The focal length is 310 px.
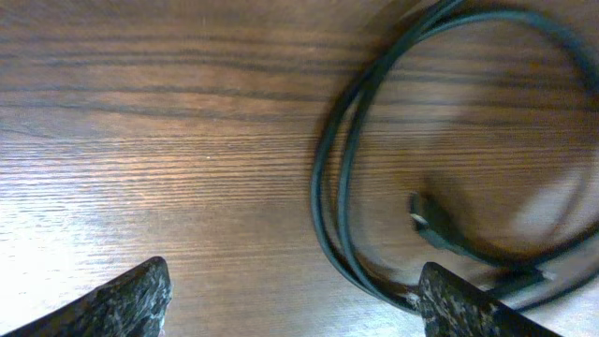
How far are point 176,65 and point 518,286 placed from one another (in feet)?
0.76

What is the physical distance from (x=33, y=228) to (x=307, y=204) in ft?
0.42

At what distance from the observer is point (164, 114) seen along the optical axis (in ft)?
0.43

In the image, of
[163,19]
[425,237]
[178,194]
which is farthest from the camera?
[425,237]

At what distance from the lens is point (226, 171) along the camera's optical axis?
0.14m

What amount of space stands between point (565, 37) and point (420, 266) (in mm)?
138

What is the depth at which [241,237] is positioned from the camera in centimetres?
15.7

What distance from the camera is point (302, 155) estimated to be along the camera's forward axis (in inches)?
5.78

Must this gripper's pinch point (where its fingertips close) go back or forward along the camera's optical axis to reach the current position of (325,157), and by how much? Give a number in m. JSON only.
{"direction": "forward", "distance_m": 0.052}

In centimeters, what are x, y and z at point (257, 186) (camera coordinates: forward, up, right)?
(14.9, -0.9, -2.1)

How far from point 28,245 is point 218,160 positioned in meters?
0.10

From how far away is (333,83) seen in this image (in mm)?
137

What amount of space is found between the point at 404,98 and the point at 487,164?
63mm

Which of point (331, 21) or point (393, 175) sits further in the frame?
point (393, 175)

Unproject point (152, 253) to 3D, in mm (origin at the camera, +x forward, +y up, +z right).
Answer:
(153, -43, -75)

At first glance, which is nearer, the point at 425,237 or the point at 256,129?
the point at 256,129

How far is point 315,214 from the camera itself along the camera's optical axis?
0.512 feet

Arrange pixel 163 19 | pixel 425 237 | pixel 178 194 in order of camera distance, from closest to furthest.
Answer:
pixel 163 19, pixel 178 194, pixel 425 237

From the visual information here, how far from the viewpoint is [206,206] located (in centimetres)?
14.9

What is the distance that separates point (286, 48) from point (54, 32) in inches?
3.54

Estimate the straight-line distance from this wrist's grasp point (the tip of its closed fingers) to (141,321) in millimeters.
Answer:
44

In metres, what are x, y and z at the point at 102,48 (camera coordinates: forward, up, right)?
(0.120, 0.048, -0.079)

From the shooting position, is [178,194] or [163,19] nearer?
[163,19]

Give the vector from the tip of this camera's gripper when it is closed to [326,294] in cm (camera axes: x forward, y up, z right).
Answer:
(8.3, -4.0, 1.6)

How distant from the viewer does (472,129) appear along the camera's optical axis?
15.5cm

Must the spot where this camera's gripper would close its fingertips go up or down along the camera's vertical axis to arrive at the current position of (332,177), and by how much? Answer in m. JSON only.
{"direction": "up", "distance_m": 0.030}

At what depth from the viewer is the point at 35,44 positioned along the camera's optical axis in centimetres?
11.6
